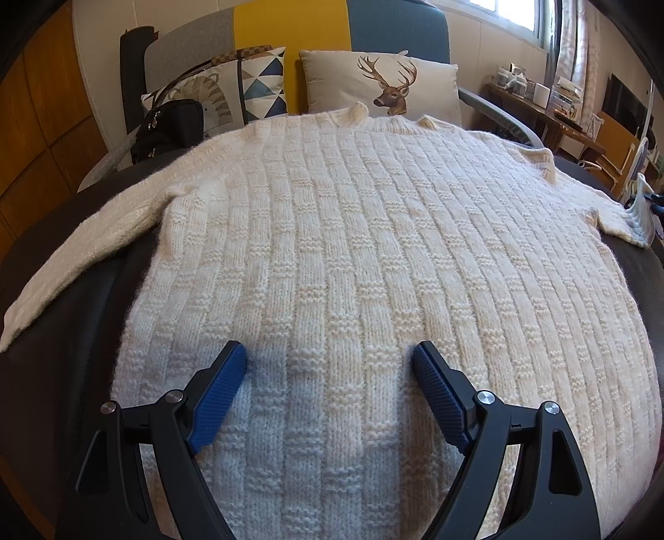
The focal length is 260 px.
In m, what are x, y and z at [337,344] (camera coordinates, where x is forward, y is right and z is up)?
(0.114, 0.004, -0.032)

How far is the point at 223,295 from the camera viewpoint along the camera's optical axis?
132 millimetres

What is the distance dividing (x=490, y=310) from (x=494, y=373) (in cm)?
3.7

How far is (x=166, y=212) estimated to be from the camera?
15.8 cm

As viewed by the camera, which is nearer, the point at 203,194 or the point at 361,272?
the point at 361,272

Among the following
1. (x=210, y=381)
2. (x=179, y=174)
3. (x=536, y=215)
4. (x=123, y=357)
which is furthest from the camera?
(x=179, y=174)

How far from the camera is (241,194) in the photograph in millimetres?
188

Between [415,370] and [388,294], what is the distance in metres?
0.043

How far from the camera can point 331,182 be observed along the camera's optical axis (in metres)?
0.195

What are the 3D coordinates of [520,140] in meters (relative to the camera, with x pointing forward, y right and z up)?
(0.447, 0.504, 0.356)

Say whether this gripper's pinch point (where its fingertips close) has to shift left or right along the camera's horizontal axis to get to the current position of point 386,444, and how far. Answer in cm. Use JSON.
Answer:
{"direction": "right", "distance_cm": 2.4}

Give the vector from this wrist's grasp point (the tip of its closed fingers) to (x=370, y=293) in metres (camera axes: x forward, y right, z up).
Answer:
(0.000, 0.022, 0.026)

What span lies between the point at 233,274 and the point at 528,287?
0.186 metres

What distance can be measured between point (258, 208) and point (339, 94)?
613mm

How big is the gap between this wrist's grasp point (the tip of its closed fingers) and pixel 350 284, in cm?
3.3

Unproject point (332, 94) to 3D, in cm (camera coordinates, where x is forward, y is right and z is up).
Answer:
(58.0, 1.3, 51.0)

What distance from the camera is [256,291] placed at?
5.24 inches

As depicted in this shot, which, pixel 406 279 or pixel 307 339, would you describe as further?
pixel 406 279

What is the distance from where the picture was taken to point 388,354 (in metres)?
0.110

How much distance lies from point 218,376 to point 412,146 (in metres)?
0.275

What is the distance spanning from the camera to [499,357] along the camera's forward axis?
0.340ft

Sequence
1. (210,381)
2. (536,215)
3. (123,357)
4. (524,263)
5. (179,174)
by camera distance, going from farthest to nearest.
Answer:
(179,174)
(536,215)
(524,263)
(123,357)
(210,381)

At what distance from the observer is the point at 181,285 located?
13.5cm

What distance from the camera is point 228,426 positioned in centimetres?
9.0

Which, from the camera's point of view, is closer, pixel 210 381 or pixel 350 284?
pixel 210 381

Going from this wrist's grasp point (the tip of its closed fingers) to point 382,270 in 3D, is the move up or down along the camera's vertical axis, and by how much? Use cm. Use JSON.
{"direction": "up", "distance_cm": 3.8}

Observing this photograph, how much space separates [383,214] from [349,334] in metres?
0.092
